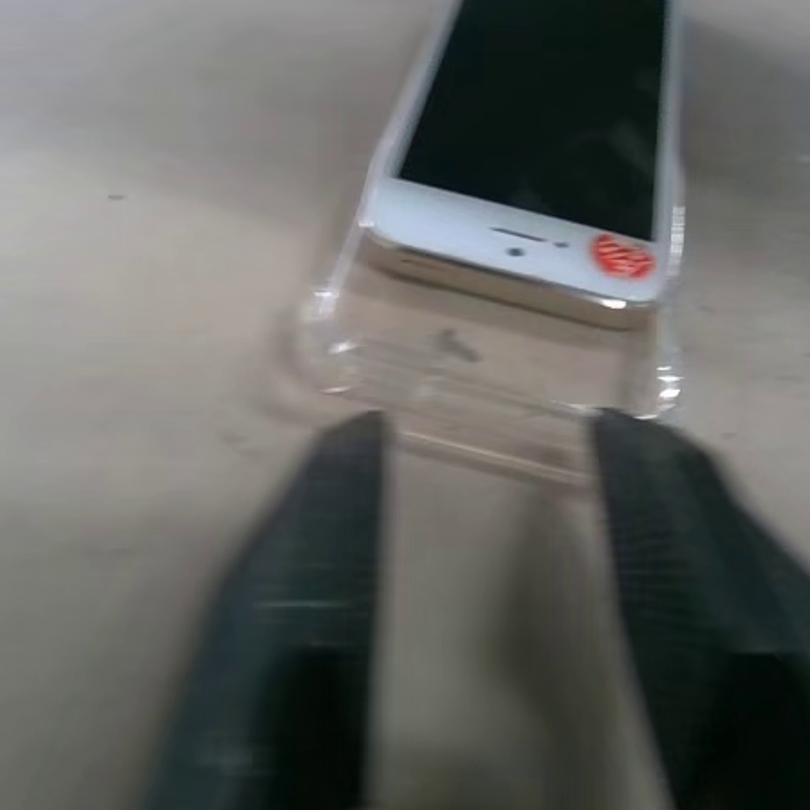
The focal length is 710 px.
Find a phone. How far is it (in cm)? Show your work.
Location: (524, 186)
Edge pixels: (398, 108), (677, 154)
Apparent span = sqrt((677 - 398)^2 + (154 - 108)^2) = 283 px
Real span ≈ 5.8 cm
Distance = focal length * real span / apparent span = 710 * 5.8 / 283 = 14.6 cm
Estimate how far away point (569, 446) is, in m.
0.111
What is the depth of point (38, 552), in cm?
9.0
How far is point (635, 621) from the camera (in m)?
0.087
